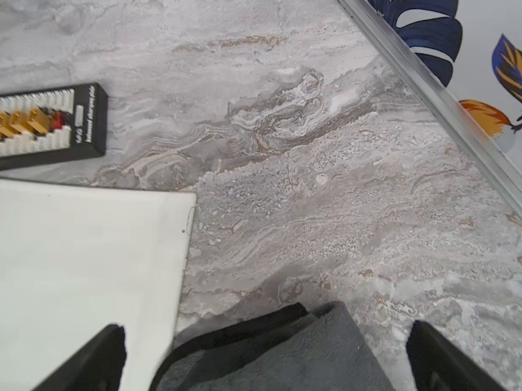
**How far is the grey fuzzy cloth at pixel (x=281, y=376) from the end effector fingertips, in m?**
0.138 m.

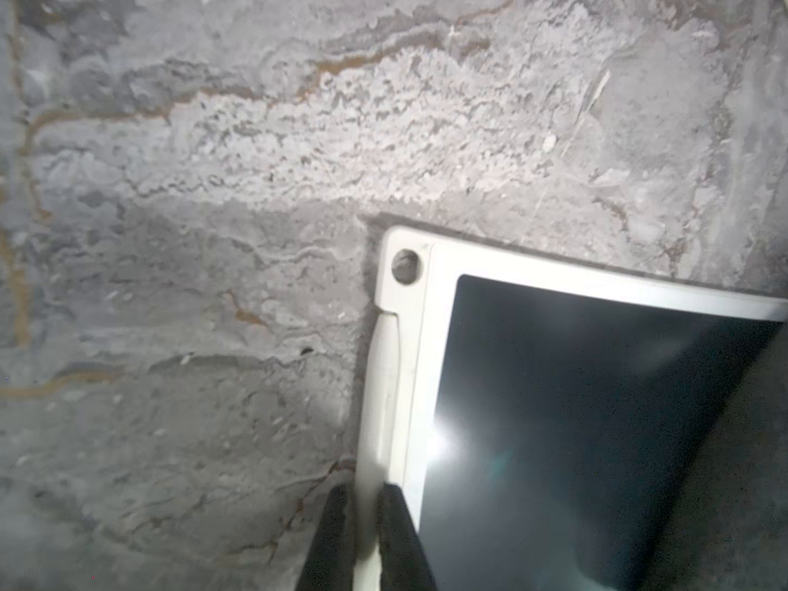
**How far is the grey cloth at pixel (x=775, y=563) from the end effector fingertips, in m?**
0.136 m.

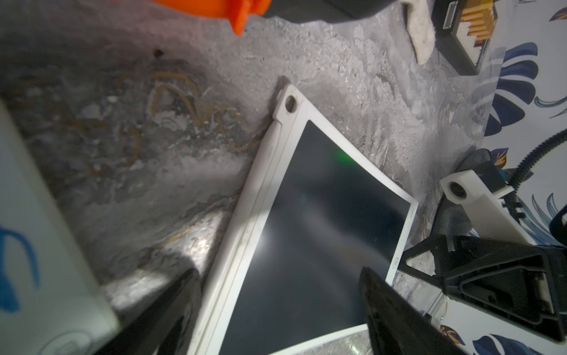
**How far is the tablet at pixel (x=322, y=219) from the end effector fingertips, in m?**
0.050 m.

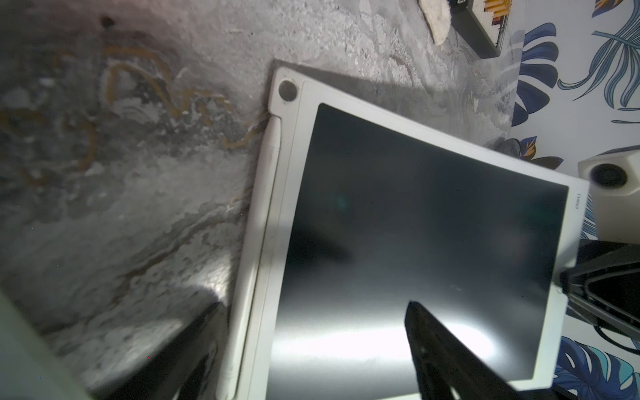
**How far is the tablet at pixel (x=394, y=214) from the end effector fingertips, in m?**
0.064 m.

